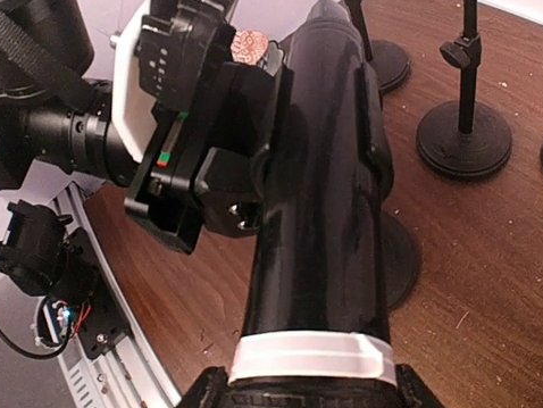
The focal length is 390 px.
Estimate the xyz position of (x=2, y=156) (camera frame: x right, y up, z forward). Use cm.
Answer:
(-15.9, 2.5, 18.9)

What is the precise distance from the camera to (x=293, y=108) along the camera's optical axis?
0.335ft

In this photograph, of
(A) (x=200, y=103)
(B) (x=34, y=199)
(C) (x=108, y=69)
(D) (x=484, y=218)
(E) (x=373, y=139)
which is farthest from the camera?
(B) (x=34, y=199)

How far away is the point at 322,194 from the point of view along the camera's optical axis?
84 mm

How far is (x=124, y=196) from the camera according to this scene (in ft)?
1.766

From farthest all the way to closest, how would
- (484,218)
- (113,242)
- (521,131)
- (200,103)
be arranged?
1. (113,242)
2. (521,131)
3. (484,218)
4. (200,103)

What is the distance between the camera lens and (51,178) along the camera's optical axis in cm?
57.9

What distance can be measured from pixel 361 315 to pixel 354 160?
0.127 feet

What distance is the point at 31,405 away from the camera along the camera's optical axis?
38.9 centimetres

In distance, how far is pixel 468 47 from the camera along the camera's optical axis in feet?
0.898

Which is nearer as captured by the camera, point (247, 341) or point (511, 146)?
point (247, 341)

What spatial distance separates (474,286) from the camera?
12.29 inches

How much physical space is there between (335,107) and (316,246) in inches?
1.62

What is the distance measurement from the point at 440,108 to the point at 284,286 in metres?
0.409

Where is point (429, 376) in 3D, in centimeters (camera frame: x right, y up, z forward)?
(13.1, -14.9, 28.6)

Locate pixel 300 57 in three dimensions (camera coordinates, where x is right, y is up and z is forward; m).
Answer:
(0.009, 0.047, 0.117)

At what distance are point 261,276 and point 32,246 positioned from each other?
1.202 ft

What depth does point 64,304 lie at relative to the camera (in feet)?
1.502

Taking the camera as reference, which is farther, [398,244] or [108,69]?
[108,69]

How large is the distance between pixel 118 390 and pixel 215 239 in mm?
208

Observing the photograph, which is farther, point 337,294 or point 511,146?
point 511,146

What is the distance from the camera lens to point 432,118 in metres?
0.406

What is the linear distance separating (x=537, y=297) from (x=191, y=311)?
345 millimetres
